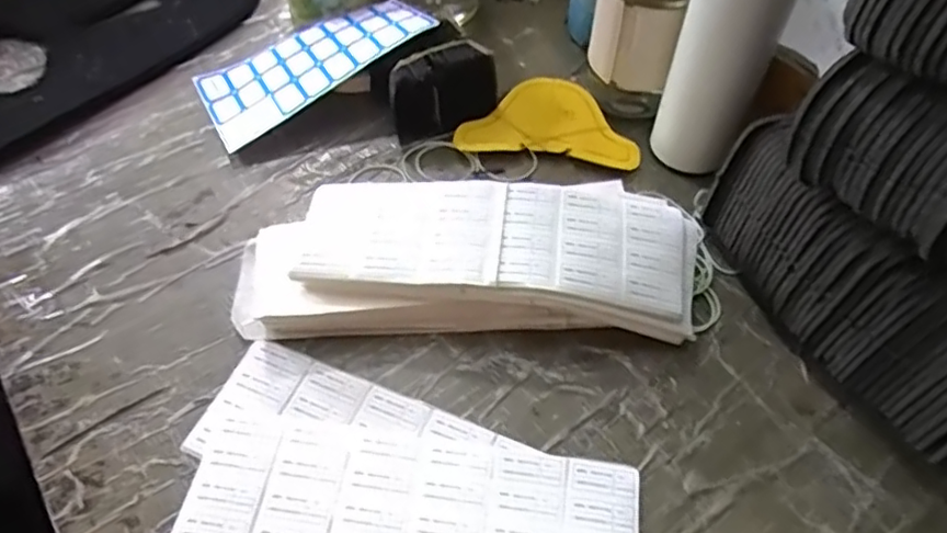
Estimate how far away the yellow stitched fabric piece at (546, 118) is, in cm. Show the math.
Edges: (454, 131), (640, 154)
Actual span ~ 15.8 cm
Span in the image = sqrt((640 - 454)**2 + (154 - 131)**2) = 187 px
Focal length ~ 680 px
Distance from the camera = focal length * actual span / span in the image = 680 * 15.8 / 187 = 57.5 cm
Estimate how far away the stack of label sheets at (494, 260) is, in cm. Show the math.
Edges: (242, 260), (696, 262)
Actual span ~ 31.0 cm
Span in the image = sqrt((696 - 242)**2 + (262 - 260)**2) = 454 px
Distance from the camera = focal length * actual span / span in the image = 680 * 31.0 / 454 = 46.4 cm
